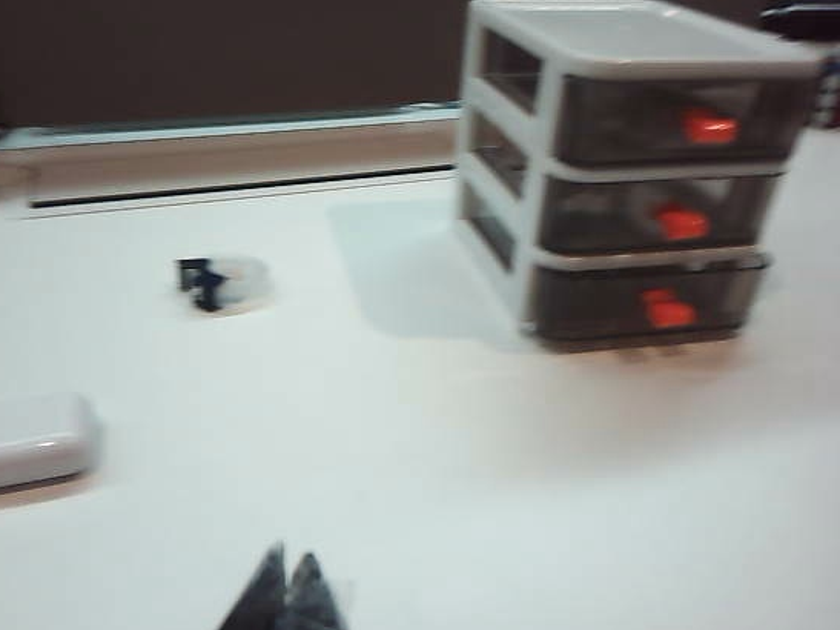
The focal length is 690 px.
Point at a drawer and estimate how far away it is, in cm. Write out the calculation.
Location: (664, 300)
Edges: (532, 305), (755, 292)
Size in the image = √((755 − 532)² + (305 − 292)²) = 223 px
Physical size ≈ 12.3 cm
Distance = focal length × physical size / size in the image = 690 × 12.3 / 223 = 38.1 cm
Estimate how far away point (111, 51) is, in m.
0.609
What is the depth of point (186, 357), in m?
0.375
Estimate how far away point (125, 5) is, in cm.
59.4
